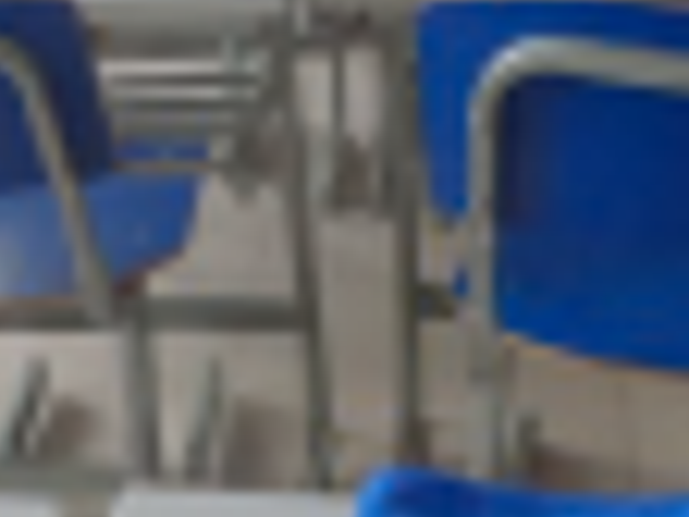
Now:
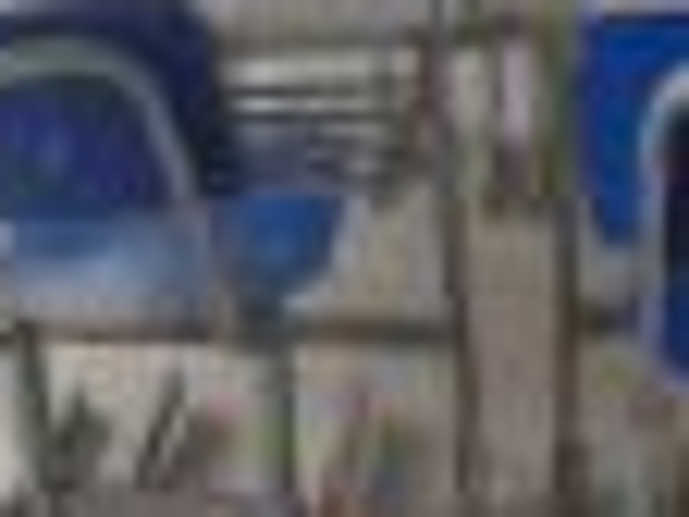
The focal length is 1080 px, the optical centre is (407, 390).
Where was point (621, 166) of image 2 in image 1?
[453, 137]
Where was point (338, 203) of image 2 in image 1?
[195, 186]
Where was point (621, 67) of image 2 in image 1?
[453, 46]
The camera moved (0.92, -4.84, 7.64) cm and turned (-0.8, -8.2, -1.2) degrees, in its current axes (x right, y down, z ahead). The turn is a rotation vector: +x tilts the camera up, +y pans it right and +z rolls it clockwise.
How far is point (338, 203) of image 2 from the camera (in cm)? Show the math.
In image 1: (195, 186)
Lens distortion: small
Without the rotation = (195, 186) rotated by (0.8, 8.2, 1.2) degrees = (356, 171)
Disparity in y = 171 − 203 = -32 px
Pixels from centre = 171 − 390 = -219 px
Depth = (focal length × move down − pixels from centre × move ahead) ÷ disparity = (1080 × (-4.84) − (-219) × 7.64) ÷ (-32) = (-5227.2 − (-1673.16)) ÷ (-32) = -3554.04 ÷ (-32) = 111.1 cm
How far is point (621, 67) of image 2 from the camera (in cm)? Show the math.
In image 1: (453, 46)
Lens distortion: too large to triangulate
Estimated depth ≈ 65.8 cm
